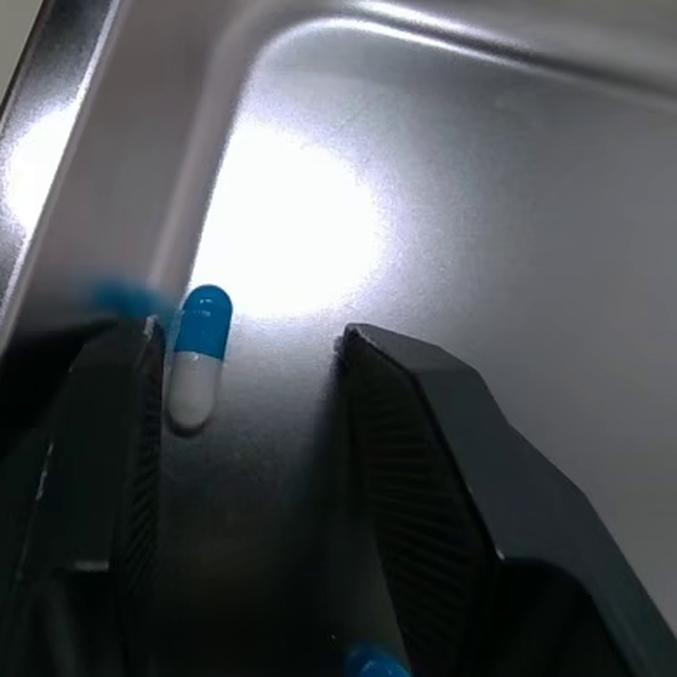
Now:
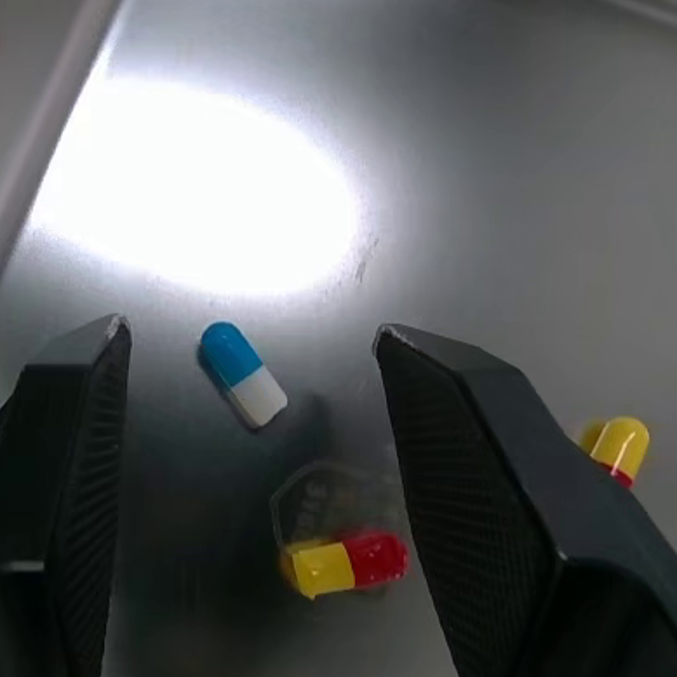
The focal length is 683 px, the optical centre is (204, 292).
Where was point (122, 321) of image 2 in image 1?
on the gripper
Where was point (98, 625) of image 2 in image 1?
on the gripper
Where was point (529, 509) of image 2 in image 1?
on the gripper
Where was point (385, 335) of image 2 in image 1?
on the gripper
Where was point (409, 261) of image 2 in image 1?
hidden
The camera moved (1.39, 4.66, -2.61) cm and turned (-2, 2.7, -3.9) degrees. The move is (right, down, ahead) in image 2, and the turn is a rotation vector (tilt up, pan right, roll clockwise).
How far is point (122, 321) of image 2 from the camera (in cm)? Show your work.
Match in image 1: it moves with the camera, so can't triangulate
Depth ~ 11.3 cm
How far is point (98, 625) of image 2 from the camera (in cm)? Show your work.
Match in image 1: it moves with the camera, so can't triangulate
Depth ~ 8.5 cm
